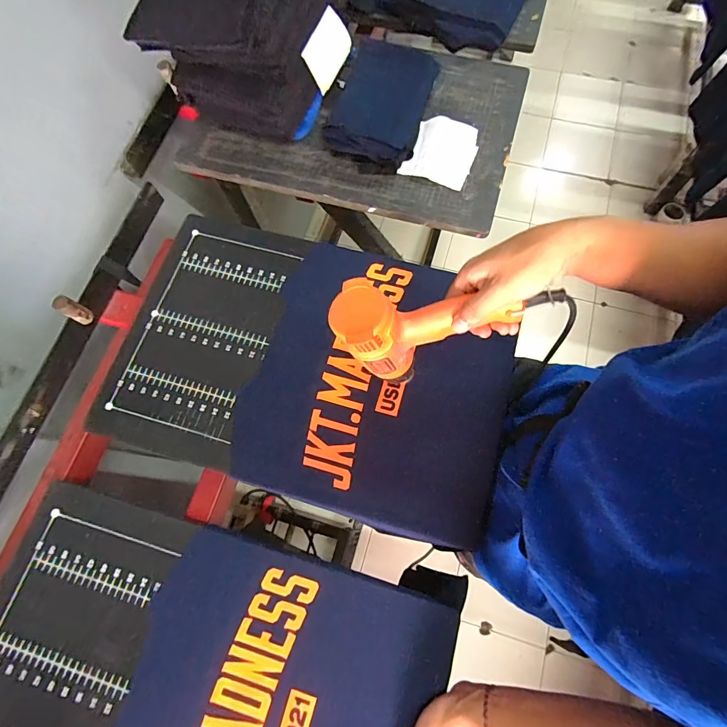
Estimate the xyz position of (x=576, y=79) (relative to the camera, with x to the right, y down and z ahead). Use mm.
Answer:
(1109, -1468, 2010)

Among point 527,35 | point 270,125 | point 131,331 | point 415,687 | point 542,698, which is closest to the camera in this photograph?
point 542,698

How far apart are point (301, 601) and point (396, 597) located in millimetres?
123

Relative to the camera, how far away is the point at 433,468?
551 mm

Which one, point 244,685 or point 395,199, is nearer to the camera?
point 244,685

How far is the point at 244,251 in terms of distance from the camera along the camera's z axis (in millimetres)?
687

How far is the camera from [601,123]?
189.1 cm

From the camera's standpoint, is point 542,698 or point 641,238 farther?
point 542,698

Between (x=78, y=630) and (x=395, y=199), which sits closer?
(x=78, y=630)

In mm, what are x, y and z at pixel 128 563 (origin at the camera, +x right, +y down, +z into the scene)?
(-318, 273, 541)

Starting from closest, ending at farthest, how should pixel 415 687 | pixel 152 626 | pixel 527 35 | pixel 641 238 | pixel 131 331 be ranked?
pixel 641 238, pixel 415 687, pixel 152 626, pixel 131 331, pixel 527 35

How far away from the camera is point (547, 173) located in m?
1.833

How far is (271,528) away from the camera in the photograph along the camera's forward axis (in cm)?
109.1

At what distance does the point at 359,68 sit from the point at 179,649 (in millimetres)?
1017

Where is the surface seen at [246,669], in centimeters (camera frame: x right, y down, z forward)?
(-14.5, 38.2, 48.6)

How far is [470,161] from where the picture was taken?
723 mm

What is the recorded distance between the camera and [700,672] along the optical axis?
0.200 meters

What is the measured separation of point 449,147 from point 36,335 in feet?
2.693

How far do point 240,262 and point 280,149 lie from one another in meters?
0.254

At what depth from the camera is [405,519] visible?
533mm

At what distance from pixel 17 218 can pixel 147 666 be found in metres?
0.756

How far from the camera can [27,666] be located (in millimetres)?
511

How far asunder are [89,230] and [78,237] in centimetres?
2.3
